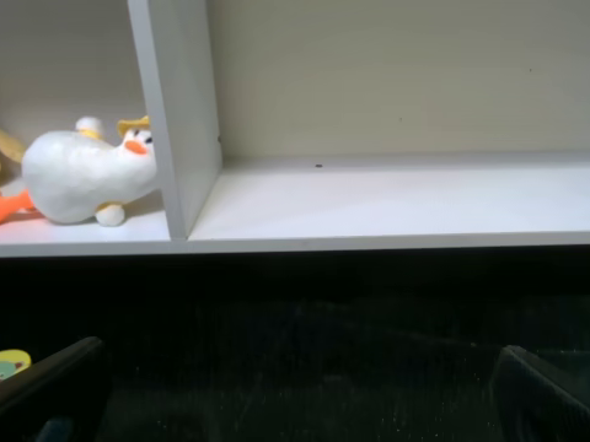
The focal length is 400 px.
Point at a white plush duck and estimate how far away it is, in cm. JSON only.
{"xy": [86, 177], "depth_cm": 31.8}
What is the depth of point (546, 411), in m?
0.076
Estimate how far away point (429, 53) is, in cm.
42.9
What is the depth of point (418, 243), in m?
0.321
